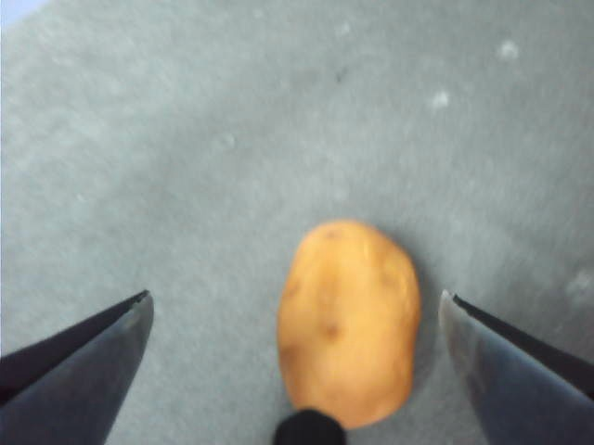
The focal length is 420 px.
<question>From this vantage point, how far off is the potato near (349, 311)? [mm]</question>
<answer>~162 mm</answer>
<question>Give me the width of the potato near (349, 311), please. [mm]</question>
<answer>~58 mm</answer>
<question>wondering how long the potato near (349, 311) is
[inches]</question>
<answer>~3.2 in</answer>
